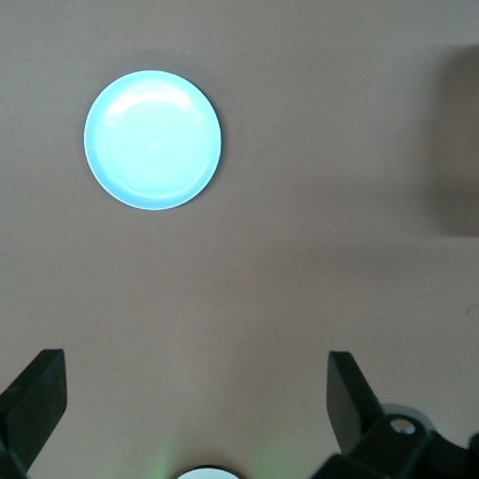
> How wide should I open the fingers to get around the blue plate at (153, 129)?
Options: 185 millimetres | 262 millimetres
185 millimetres
